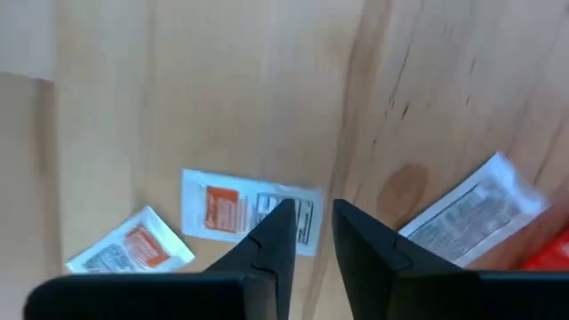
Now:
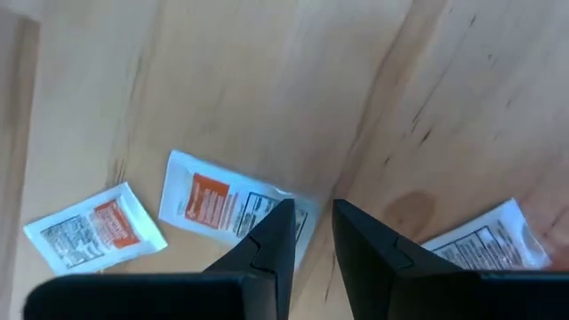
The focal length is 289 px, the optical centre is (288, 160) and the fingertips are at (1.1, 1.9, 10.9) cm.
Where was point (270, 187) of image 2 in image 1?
[275, 185]
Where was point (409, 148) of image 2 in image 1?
[392, 126]
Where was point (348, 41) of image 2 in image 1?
[316, 45]
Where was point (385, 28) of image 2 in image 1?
[347, 27]
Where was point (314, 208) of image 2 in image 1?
[318, 197]
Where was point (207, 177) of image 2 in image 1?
[218, 187]
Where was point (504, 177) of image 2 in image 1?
[484, 135]
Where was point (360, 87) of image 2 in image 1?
[336, 83]
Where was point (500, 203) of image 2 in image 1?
[487, 158]
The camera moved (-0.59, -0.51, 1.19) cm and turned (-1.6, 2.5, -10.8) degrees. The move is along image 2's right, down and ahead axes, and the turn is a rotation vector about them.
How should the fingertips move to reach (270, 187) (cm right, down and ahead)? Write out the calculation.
Same point in image 1: (275, 185)
Lens distortion: small
Corrected for the turn = (275, 185) rotated by (1.6, -2.5, 10.8) degrees = (259, 173)
Parallax in y = 173 - 187 = -14 px
Pixels from centre = 173 - 160 = 13 px
Depth = (focal length * move down - pixels from centre * move ahead) / parallax = (289 * (-0.51) - 13 * 1.19) / (-14) = (-147.39 - 15.47) / (-14) = -162.86 / (-14) = 11.6 cm
Right of the camera = (x - centre x) * depth / focal length = (270 - 288) * 11.6 / 289 = -0.7 cm
Down from the camera = (y - centre y) * depth / focal length = (187 - 160) * 11.6 / 289 = 1.1 cm
From the fingertips = (right, down, depth) - fingertips = (-0.7, 1.1, 11.6) - (1.1, 1.9, 10.9) = (-1.8, -0.8, 0.7) cm
Between the fingers? maybe
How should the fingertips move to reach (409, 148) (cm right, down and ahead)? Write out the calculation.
Same point in image 1: (392, 126)
Lens distortion: small
Corrected for the turn = (392, 126) rotated by (1.6, -2.5, 10.8) degrees = (383, 137)
Parallax in x = 383 - 409 = -26 px
Pixels from centre = 383 - 288 = 95 px
Depth = (focal length * move right - pixels from centre * move ahead) / parallax = (289 * (-0.59) - 95 * 1.19) / (-26) = (-170.51 - 113.05) / (-26) = -283.56 / (-26) = 10.9 cm
Right of the camera = (x - centre x) * depth / focal length = (409 - 288) * 10.9 / 289 = 4.6 cm
Down from the camera = (y - centre y) * depth / focal length = (148 - 160) * 10.9 / 289 = -0.5 cm
From the fingertips = (right, down, depth) - fingertips = (4.6, -0.5, 10.9) - (1.1, 1.9, 10.9) = (3.5, -2.4, 0.0) cm
Between the fingers? no
